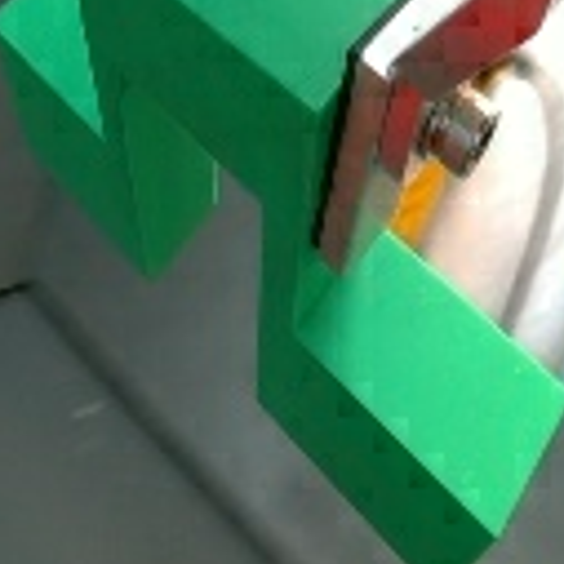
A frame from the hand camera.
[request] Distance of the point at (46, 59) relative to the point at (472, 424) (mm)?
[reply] 119 mm.
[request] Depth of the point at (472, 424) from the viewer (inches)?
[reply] 5.6 in.
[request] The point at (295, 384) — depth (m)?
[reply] 0.159 m.
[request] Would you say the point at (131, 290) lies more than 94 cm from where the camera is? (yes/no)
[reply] No.
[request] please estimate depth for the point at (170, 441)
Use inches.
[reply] 21.7 in.
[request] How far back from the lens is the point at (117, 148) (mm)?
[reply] 158 mm.
